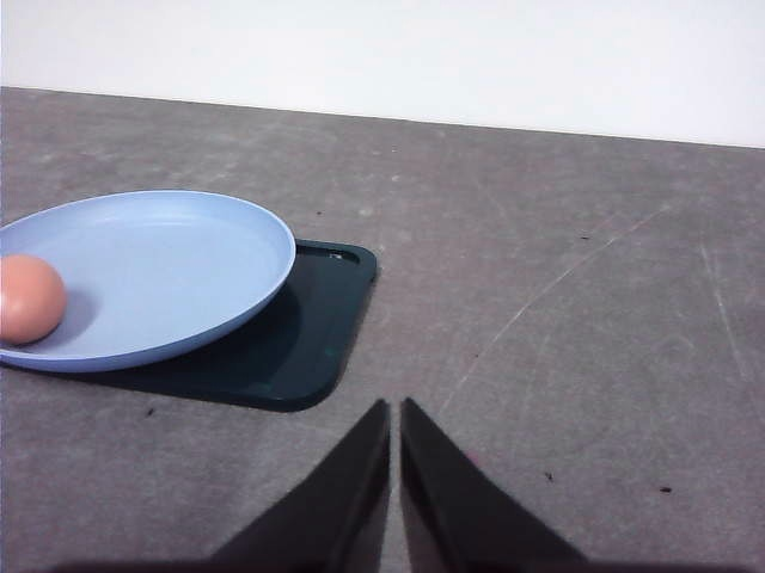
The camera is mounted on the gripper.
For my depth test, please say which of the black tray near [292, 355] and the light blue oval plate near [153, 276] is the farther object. The light blue oval plate
